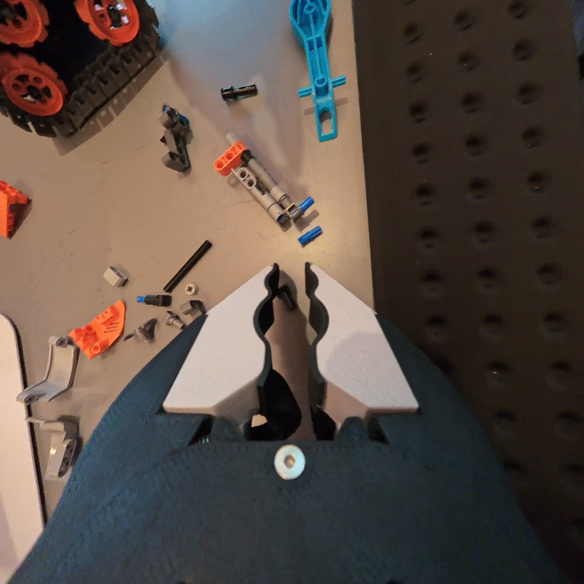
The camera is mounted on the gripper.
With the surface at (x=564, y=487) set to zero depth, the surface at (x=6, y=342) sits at 95 millimetres.
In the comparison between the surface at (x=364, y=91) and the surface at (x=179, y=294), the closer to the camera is the surface at (x=364, y=91).
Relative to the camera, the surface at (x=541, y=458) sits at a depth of 107 millimetres.
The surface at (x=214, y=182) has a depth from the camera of 172 millimetres.
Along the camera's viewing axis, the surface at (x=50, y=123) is 194 millimetres out.
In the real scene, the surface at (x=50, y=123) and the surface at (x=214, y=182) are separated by 151 millimetres, point to point.
